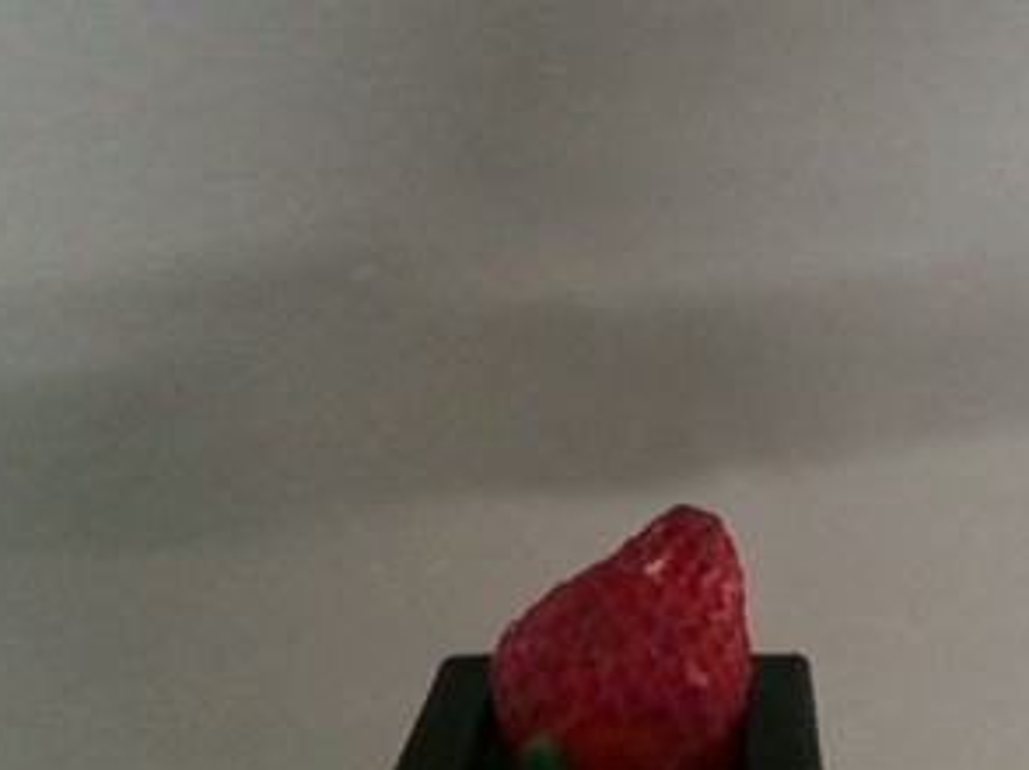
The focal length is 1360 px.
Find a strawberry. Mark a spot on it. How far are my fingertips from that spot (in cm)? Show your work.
Where the fingertips would meet: pixel (626, 722), depth ≈ 16.4 cm
Strawberry: pixel (617, 680), depth ≈ 14.3 cm
Ahead = object depth − fingertip depth = 14.3 − 16.4 = -2.1 cm
Right of the fingertips ≈ 0.0 cm
Down from the fingertips ≈ -1.2 cm
Distance = √(ahead² + right² + down²) = √((-2.1)² + 0.0² + (-1.2)²) = 2.4 cm
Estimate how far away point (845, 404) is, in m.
0.230
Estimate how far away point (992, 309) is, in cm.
22.2
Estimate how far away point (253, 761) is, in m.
0.268
